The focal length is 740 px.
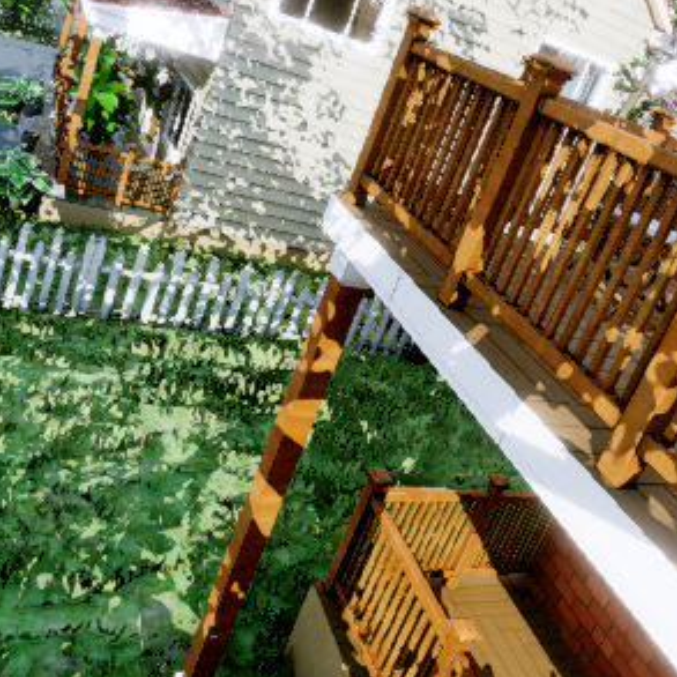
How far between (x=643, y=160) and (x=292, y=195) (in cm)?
1108

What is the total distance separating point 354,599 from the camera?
5.52 m

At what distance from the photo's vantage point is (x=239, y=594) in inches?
202

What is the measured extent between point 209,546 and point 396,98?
466 centimetres

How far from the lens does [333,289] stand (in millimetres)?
4207

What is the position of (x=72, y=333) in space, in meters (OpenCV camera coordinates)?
(-3.19, -0.12, 9.27)

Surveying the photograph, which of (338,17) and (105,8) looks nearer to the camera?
(105,8)

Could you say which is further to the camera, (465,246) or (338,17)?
(338,17)

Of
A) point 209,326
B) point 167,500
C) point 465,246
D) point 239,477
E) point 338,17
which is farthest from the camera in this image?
point 338,17

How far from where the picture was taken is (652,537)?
6.74 feet

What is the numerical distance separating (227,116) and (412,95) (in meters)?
8.86

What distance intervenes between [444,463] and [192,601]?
4.03 metres

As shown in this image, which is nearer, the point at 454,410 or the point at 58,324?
the point at 58,324

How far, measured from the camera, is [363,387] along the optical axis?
10452 mm

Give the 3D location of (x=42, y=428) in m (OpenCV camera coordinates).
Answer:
(-2.86, 0.82, 7.64)

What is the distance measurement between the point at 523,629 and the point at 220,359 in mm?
5105

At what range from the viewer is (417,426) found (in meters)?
10.1

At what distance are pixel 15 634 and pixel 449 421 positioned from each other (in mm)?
6218

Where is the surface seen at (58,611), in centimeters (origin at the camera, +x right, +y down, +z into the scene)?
(-204, 196, 597)

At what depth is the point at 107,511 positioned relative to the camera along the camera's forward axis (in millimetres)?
6964

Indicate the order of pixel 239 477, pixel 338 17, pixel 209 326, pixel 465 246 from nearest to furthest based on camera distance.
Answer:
pixel 465 246 → pixel 239 477 → pixel 209 326 → pixel 338 17

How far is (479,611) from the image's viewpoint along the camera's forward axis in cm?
622

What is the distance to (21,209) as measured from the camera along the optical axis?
1191cm
